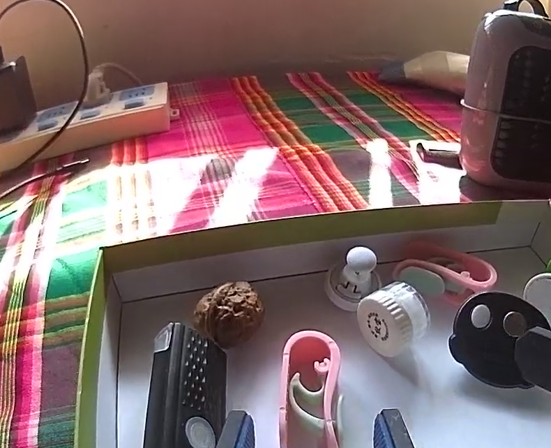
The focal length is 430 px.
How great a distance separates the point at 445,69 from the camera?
0.454 meters

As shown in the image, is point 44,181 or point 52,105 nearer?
point 44,181

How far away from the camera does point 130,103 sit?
1.177ft

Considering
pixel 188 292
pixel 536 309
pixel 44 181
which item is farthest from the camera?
pixel 44 181

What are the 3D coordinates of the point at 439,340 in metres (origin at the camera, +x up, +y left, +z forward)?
(-0.051, -0.074, 0.179)

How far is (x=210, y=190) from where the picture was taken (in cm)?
28.4

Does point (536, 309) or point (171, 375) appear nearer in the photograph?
point (171, 375)

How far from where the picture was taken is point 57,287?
0.699 ft

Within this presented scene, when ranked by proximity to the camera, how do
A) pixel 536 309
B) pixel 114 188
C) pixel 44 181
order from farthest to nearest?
pixel 44 181 → pixel 114 188 → pixel 536 309

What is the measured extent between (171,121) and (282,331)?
272 mm

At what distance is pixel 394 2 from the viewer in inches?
20.24

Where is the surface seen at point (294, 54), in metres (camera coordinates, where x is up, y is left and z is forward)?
(0.223, -0.021, 0.530)

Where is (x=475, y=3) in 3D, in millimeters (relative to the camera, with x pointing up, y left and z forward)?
(343, -278, 531)

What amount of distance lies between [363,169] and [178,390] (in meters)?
0.221

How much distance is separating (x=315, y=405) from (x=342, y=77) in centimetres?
44.0

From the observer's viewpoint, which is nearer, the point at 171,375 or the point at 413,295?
the point at 171,375

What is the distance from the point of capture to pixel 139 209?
26.8 cm

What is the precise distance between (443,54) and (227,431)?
497 mm

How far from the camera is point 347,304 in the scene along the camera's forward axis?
18.6cm

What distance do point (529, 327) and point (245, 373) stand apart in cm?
12.4

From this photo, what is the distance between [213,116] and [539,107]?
279 millimetres

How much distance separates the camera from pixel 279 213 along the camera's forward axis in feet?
0.852

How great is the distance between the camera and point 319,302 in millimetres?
198
